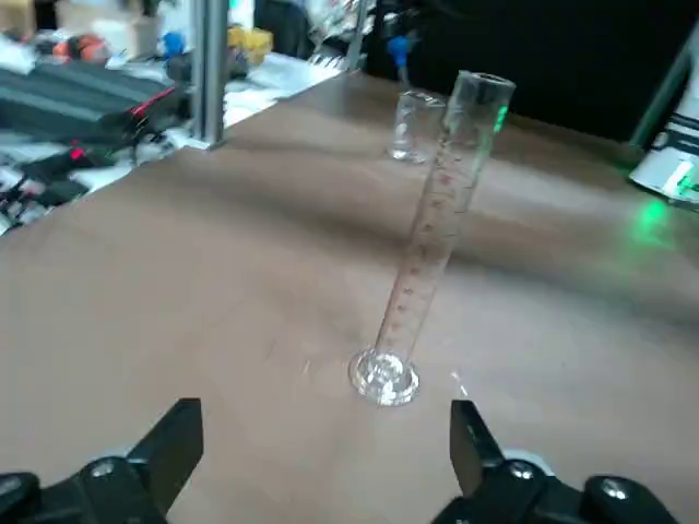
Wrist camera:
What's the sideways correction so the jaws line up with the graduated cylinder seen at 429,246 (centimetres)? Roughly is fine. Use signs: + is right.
+6
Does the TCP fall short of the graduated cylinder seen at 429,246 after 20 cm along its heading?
Nope
